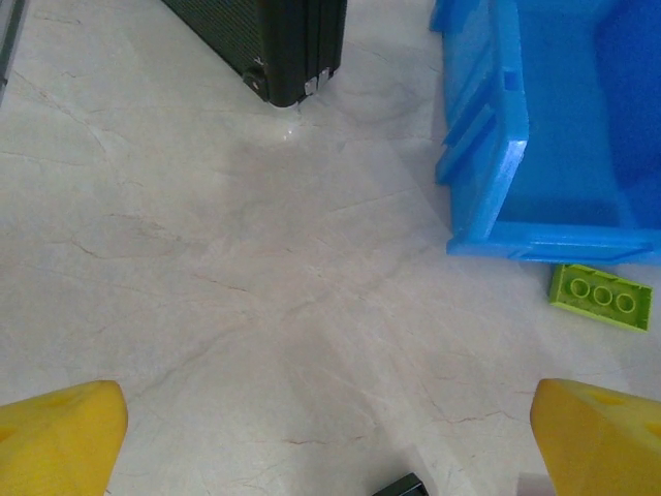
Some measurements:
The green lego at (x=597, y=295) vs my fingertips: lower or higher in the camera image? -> higher
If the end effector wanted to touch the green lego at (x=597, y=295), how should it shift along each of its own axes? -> right: 187mm, then down: 77mm, then forward: 166mm
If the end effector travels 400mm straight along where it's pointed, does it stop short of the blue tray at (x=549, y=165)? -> no
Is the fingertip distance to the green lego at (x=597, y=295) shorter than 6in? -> no
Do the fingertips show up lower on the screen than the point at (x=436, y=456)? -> no
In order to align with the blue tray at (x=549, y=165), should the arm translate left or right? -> right
